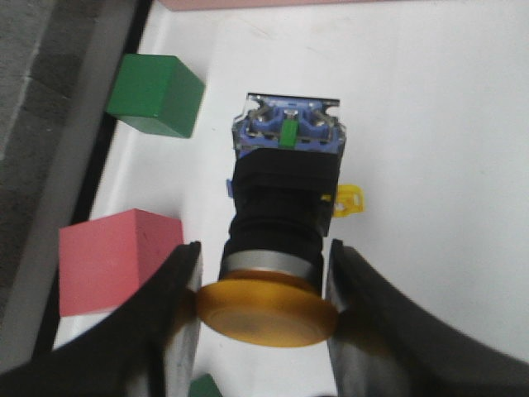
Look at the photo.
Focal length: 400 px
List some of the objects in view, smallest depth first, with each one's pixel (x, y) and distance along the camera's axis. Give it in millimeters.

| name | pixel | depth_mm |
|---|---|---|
| green block | [288, 133] | 132 |
| red block | [103, 261] | 264 |
| green block | [152, 94] | 298 |

